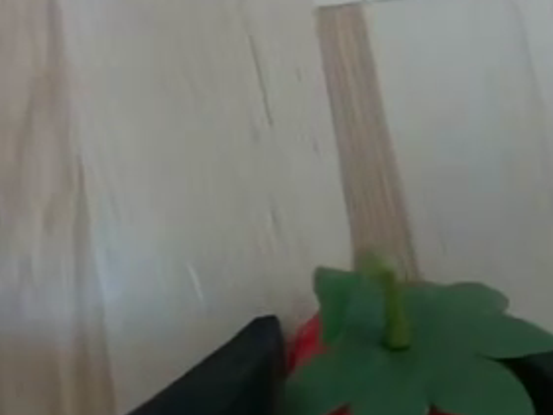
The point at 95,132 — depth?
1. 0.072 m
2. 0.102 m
2
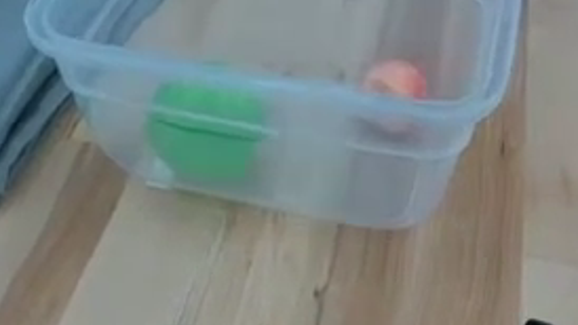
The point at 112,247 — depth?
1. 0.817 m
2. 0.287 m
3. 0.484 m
2
